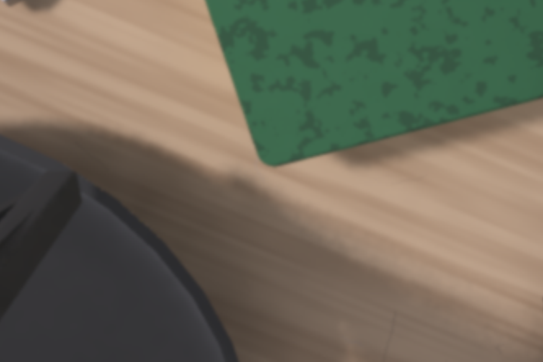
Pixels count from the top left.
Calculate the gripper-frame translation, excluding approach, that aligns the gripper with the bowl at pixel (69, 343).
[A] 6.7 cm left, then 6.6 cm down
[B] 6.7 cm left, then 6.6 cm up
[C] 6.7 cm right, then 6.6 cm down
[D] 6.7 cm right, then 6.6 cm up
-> A
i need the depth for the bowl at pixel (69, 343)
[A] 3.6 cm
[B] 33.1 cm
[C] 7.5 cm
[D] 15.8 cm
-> D
